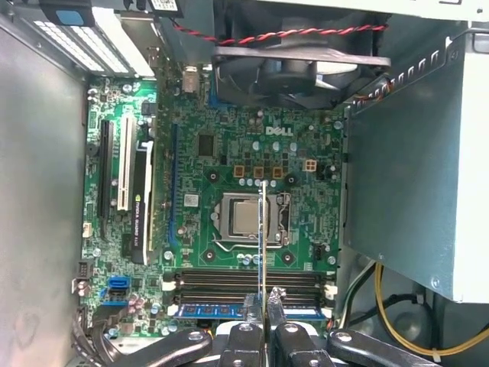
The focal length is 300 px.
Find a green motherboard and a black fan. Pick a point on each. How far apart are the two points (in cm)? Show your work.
Green motherboard: pixel (201, 157), depth ≈ 28.8 cm
Black fan: pixel (309, 70), depth ≈ 18.0 cm
Gap in the image plane ≈ 9.0 cm
Depth gap = 28.8 - 18.0 = 10.8 cm
Total distance = √(gap in the image plane² + depth gap²) = √(9.0² + 10.8²) = 14.1 cm
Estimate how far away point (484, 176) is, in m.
0.15
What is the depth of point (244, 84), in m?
0.21
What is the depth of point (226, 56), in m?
0.15
